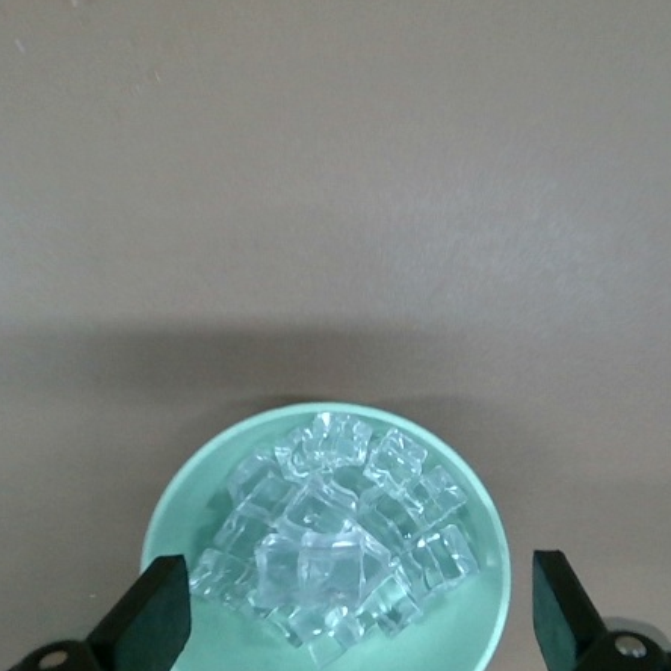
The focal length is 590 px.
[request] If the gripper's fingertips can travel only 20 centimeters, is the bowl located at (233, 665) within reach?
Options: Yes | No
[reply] Yes
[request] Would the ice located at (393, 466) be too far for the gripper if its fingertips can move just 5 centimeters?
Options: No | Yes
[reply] Yes
